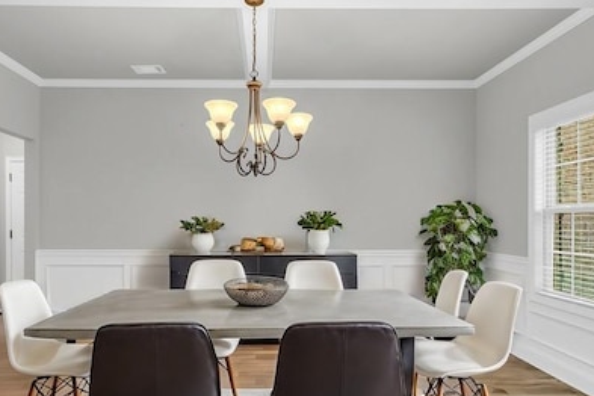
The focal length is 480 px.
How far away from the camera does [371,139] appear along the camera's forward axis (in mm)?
5239

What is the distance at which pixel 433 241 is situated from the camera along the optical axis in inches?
197

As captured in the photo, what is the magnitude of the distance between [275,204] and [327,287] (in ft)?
6.18

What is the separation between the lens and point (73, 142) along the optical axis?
4.98 m

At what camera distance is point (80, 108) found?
16.4 ft

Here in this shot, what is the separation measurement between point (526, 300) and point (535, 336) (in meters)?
0.31

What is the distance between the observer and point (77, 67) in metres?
4.55

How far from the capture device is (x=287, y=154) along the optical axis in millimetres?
5167

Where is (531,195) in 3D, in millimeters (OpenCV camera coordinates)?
(1947, -12, 4148)

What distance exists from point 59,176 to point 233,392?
3.30 metres

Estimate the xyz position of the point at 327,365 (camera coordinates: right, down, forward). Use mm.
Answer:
(102, 585, 1656)

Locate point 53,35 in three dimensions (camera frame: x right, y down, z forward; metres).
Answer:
(-1.96, -1.30, 3.74)

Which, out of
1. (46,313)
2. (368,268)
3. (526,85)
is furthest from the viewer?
(368,268)

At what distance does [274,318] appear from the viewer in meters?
2.13

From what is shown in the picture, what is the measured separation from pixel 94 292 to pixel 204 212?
147 centimetres

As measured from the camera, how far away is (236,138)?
5145mm

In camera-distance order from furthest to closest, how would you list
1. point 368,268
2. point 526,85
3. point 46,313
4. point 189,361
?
1. point 368,268
2. point 526,85
3. point 46,313
4. point 189,361

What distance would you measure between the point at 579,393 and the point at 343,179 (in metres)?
2.79

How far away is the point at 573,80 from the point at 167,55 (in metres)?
3.24

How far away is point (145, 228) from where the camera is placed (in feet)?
16.4

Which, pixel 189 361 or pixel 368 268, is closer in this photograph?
pixel 189 361

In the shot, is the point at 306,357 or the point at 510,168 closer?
the point at 306,357
